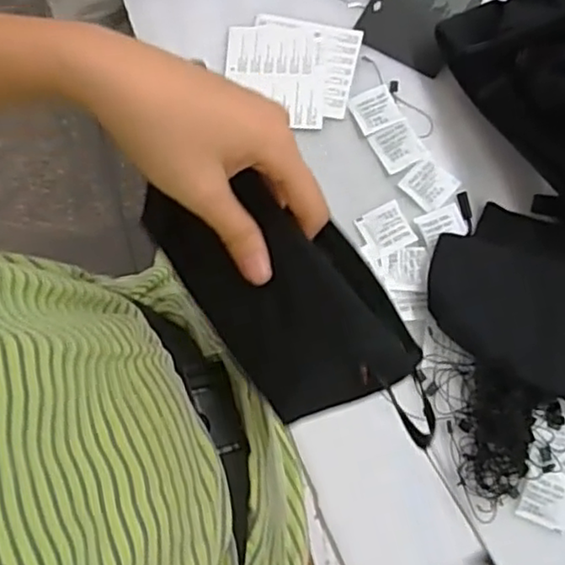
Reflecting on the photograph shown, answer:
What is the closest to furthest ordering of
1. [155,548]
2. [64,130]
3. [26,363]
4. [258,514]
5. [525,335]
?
[26,363]
[155,548]
[258,514]
[525,335]
[64,130]

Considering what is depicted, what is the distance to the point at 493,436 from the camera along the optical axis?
503 mm

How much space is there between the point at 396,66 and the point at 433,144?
0.083 meters

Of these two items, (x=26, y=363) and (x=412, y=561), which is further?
(x=412, y=561)

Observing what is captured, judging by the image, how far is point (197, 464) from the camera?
339mm

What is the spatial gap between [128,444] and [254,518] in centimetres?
11.5

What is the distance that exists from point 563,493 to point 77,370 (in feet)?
1.281

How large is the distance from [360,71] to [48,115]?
983 millimetres

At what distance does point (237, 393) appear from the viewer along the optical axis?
398 millimetres

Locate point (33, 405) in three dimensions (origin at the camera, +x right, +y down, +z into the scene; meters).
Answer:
(-0.091, 0.045, 0.258)

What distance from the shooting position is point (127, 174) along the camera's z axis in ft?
4.503

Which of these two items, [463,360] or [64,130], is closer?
[463,360]

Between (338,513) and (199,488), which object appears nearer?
(199,488)

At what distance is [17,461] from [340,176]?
1.262ft

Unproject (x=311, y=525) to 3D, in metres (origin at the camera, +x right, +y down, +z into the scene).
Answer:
(0.024, 0.188, 0.519)

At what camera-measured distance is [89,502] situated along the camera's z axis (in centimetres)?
27.3

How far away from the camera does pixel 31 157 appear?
4.623 feet

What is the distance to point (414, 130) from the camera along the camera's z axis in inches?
22.55

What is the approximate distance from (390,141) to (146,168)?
316mm

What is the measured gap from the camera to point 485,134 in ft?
1.866

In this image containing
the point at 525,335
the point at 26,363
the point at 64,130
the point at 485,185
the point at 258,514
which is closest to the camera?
the point at 26,363

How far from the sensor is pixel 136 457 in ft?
0.995

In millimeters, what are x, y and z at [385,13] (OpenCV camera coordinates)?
(96, -249, 603)
